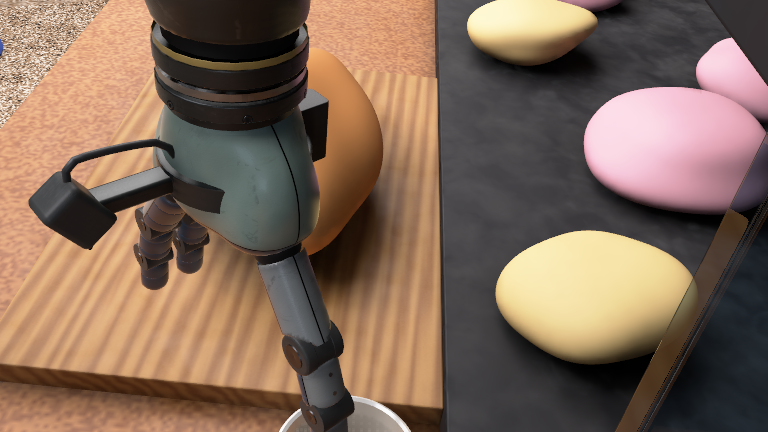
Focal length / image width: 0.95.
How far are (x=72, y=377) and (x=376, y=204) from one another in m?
0.311

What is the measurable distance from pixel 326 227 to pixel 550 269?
0.581 feet

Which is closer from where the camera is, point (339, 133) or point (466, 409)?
point (466, 409)

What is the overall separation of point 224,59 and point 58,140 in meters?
0.587

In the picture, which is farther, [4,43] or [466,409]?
[4,43]

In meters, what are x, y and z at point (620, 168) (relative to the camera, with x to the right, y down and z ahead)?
(0.234, -0.047, 0.726)

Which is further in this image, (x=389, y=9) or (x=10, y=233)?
(x=389, y=9)

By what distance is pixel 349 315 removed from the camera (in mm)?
595

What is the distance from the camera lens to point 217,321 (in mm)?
577

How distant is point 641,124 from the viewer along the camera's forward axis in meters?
0.741

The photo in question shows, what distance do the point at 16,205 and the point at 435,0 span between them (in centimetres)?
69.6

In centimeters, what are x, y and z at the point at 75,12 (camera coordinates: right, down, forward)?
(-130.7, -86.2, 310.7)

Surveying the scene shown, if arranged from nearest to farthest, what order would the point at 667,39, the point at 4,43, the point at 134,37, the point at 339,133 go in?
the point at 339,133 < the point at 134,37 < the point at 667,39 < the point at 4,43

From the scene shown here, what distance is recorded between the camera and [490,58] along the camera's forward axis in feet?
3.152

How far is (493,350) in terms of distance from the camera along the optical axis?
0.571 meters

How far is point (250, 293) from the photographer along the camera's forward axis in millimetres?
603

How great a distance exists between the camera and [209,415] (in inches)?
21.07

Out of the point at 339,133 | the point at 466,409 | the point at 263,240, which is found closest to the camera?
the point at 263,240

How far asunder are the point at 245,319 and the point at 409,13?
680 millimetres

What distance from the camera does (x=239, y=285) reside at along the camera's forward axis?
609mm

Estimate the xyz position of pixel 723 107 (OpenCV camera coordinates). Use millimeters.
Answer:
(351, -112, 757)

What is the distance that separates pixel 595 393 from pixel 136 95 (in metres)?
0.612

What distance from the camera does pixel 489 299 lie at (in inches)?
24.19
